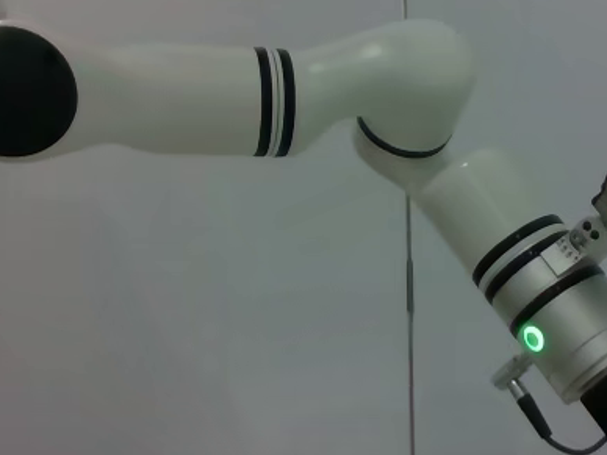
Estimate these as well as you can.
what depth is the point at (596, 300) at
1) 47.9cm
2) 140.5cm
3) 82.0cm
1
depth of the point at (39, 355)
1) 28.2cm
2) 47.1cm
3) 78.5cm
3
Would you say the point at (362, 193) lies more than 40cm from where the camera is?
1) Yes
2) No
1
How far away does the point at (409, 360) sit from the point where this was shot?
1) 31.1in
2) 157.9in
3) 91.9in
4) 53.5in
1
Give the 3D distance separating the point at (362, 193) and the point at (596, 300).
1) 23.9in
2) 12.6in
2
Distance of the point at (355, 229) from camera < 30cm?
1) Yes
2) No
2
